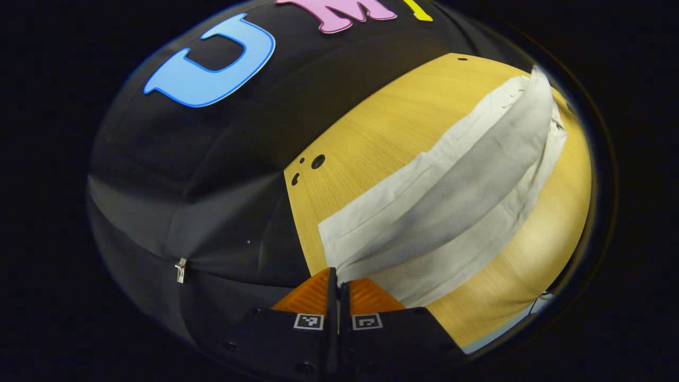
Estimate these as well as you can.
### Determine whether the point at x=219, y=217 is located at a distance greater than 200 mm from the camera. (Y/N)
Y

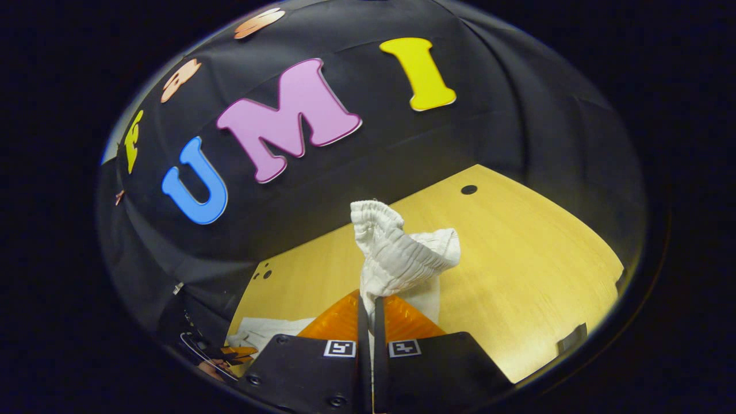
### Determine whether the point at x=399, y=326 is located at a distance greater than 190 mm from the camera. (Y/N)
N

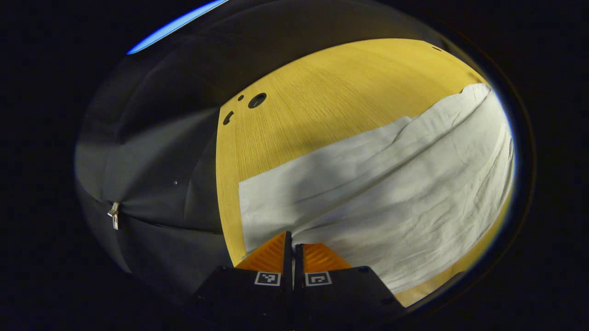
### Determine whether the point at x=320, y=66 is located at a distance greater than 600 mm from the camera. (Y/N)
N

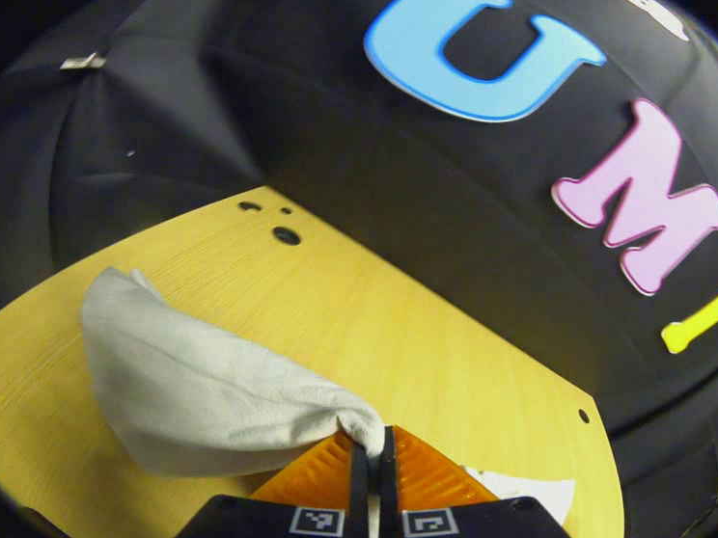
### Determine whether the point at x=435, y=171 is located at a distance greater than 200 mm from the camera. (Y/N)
Y

